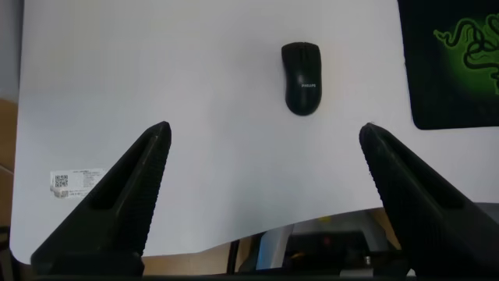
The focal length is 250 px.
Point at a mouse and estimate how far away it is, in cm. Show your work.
Location: (301, 66)
Edges: (300, 42), (303, 115)
Size in pixels = sqrt((303 - 300)**2 + (115 - 42)**2) = 73 px
Actual size ~ 11.0 cm
Depth = focal length * actual size / size in pixels = 250 * 11.0 / 73 = 37.7 cm
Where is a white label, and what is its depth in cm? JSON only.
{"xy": [76, 181], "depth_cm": 34.9}
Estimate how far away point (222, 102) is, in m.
0.38
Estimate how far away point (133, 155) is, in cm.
9.4
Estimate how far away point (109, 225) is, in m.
0.07
